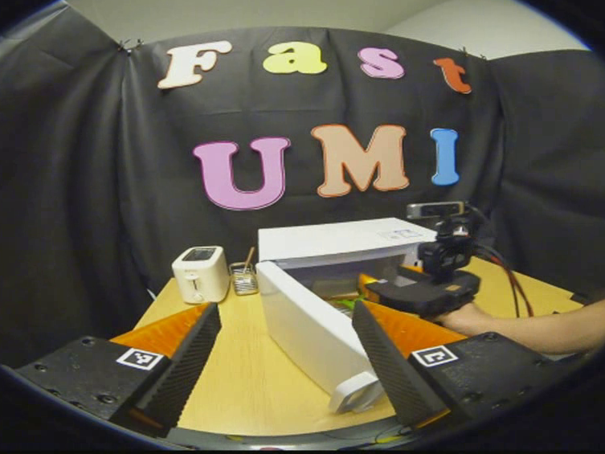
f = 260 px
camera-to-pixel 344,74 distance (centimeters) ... 78.7
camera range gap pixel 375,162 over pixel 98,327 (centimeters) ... 30.5
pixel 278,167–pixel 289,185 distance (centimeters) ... 7.7
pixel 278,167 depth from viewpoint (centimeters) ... 82.4
